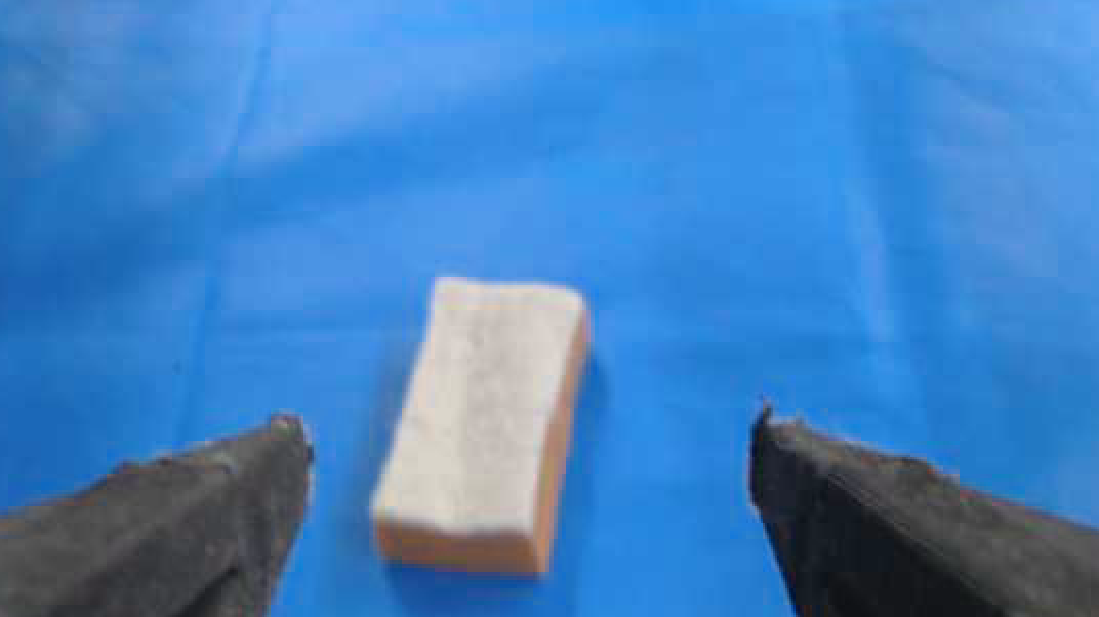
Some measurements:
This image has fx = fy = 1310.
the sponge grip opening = 0.059 meters
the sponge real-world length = 0.105 meters
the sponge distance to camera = 0.422 meters
